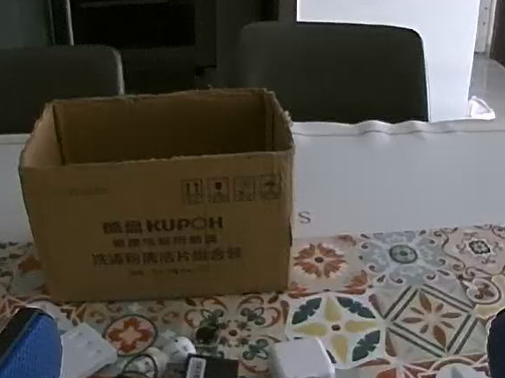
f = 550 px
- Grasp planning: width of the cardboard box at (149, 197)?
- ~22.5 cm
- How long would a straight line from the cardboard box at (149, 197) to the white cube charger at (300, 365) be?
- ~17.9 cm
